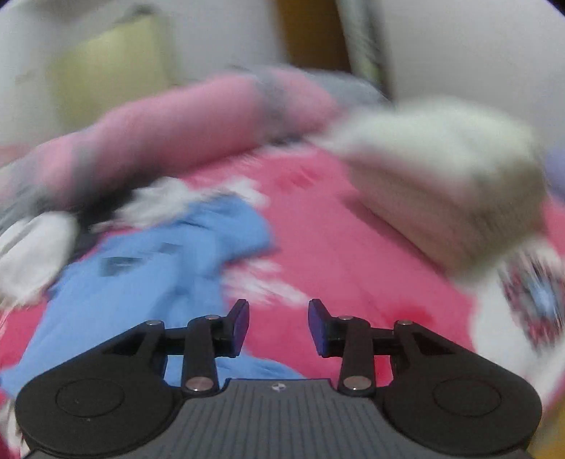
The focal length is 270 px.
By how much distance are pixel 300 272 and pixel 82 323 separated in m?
0.339

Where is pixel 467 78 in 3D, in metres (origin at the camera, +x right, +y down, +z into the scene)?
(0.946, -0.793, 0.986)

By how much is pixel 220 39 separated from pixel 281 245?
243.8 cm

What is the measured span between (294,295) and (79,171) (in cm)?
76.5

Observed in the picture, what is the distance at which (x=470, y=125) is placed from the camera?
24.4cm

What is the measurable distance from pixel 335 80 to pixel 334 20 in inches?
69.07

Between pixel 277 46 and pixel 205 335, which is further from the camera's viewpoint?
pixel 277 46

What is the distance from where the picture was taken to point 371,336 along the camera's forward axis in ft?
0.288

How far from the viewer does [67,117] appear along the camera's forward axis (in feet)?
5.412

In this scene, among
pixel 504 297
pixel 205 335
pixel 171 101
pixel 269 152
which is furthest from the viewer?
pixel 269 152

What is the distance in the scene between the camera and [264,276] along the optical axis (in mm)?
354

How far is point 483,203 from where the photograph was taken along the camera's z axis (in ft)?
0.723

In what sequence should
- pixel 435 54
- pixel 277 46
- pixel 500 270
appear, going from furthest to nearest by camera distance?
pixel 277 46
pixel 435 54
pixel 500 270

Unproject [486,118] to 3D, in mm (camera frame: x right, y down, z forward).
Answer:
(266, -149, 257)

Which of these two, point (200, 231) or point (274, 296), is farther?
point (200, 231)

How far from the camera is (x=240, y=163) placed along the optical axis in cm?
82.4

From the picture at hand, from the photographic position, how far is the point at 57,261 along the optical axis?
47.3cm

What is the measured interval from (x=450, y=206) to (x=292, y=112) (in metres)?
0.724

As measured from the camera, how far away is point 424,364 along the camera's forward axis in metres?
0.060

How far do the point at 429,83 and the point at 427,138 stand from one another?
59.29 inches

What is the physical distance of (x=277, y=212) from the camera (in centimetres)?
51.7

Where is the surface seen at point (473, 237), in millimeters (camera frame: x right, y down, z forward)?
(211, 6, 245)

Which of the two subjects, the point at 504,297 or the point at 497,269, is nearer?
the point at 504,297
